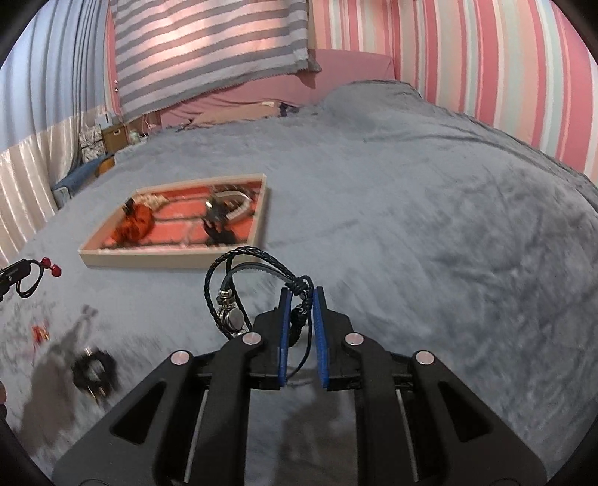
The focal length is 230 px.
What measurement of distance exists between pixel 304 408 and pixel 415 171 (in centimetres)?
44.0

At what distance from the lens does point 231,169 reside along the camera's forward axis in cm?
58.4

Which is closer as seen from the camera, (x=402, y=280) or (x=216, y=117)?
(x=402, y=280)

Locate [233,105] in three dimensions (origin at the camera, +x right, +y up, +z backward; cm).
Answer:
(-51.1, 104.2, -155.7)

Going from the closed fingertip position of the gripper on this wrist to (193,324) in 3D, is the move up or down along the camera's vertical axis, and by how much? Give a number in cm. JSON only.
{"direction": "down", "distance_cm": 5.6}

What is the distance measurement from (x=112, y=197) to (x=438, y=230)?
32.04 inches

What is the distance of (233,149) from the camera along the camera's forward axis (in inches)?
29.92

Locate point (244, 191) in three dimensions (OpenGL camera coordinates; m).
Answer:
(-0.108, 0.092, -0.446)

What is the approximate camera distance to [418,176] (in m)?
0.391

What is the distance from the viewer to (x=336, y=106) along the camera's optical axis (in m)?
1.210

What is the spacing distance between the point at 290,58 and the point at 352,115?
0.992 meters

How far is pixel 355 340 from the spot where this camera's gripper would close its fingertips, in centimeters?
5.8

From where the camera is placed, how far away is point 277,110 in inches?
57.76

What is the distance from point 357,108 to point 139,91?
1.802 meters

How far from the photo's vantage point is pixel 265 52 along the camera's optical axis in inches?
52.09

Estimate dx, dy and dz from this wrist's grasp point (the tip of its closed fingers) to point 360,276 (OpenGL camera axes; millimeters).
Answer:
(70, -7, -127)

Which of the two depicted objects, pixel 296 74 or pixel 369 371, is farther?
pixel 296 74

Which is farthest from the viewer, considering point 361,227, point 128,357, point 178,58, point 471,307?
point 178,58

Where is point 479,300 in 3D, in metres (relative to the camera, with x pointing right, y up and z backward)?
(0.204, -0.070, -0.195)

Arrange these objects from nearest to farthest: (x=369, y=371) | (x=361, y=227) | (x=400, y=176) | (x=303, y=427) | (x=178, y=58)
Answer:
1. (x=369, y=371)
2. (x=303, y=427)
3. (x=361, y=227)
4. (x=400, y=176)
5. (x=178, y=58)

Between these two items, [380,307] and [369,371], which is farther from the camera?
[380,307]

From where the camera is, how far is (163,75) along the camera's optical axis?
4.257 ft

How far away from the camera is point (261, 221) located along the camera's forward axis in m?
0.367

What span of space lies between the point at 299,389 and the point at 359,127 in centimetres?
85.9

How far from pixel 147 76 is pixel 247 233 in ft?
6.628

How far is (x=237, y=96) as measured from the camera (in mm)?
1518

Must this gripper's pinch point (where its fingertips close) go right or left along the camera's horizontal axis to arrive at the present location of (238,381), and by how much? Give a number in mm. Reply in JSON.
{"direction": "left", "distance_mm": 18}
